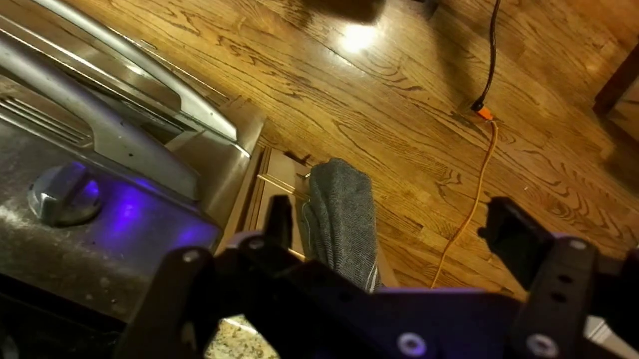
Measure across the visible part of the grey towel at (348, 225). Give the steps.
Actual span ≈ 13.9 cm
Endpoints: (300, 237), (376, 219)
Span in the image = √((376 − 300)² + (237 − 219)²) = 78 px
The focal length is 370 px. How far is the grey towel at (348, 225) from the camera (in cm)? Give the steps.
Distance = focal length × actual span / span in the image = 370 × 13.9 / 78 = 65.9 cm
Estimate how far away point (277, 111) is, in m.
1.196
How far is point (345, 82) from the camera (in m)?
1.185
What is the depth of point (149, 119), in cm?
55.9
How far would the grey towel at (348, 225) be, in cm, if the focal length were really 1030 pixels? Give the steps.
Distance = focal length × actual span / span in the image = 1030 × 13.9 / 78 = 183.6 cm
